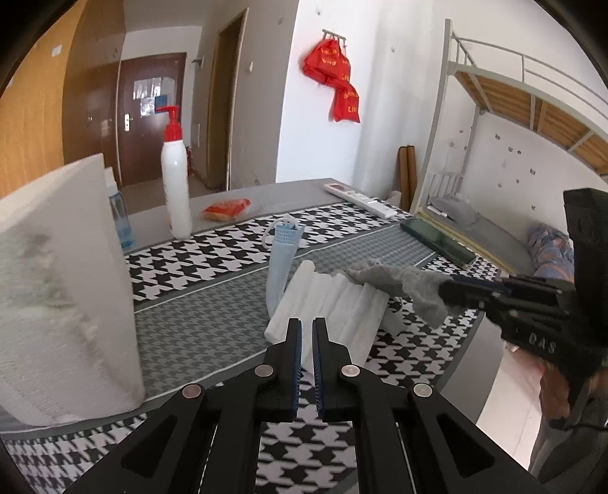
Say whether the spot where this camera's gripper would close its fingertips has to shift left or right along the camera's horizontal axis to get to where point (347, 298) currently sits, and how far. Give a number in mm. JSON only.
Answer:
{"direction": "right", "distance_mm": 40}

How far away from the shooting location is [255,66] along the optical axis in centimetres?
118.9

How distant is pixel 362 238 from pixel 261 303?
8.67 inches

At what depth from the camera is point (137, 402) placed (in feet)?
0.389

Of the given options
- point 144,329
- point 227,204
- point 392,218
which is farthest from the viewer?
point 392,218

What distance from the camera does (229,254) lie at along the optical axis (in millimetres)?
304

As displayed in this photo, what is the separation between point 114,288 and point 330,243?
29.2 centimetres

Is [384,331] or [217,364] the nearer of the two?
[217,364]

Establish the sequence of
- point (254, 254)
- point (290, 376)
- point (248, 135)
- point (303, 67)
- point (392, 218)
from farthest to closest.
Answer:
point (248, 135) > point (303, 67) > point (392, 218) > point (254, 254) > point (290, 376)

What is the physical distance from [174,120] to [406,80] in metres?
2.248

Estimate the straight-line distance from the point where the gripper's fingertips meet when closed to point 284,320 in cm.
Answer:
6.7

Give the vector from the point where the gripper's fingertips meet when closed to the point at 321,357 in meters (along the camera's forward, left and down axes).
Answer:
(-0.042, -0.007, 0.002)

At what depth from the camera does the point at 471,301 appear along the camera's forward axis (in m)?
0.138

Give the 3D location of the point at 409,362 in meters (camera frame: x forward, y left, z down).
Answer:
(0.195, -0.099, 0.093)

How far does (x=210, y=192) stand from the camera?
251.0 cm

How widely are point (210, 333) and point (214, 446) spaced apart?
169mm

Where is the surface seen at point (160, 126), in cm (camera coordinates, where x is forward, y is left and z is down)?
(250.1, 212.4, -202.3)

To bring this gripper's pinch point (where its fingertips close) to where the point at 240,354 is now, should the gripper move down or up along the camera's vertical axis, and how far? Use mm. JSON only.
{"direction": "down", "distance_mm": 43}

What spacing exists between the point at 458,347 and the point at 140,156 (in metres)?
3.885

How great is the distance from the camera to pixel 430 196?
1.452 m

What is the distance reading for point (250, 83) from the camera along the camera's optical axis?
1.297 metres

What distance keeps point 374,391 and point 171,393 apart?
16.1 centimetres

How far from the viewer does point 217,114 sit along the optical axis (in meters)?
2.081

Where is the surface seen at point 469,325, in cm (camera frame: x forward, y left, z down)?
(23.9, -21.0, 7.7)

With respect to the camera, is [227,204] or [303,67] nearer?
[227,204]

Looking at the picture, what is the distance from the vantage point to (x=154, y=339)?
17.9cm
